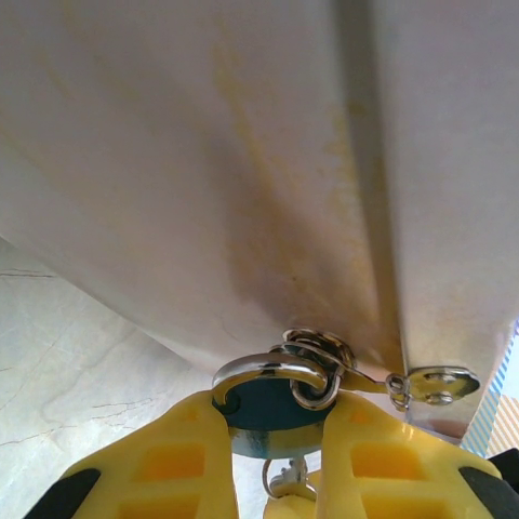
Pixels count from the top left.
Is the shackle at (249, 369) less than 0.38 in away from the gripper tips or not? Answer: nope
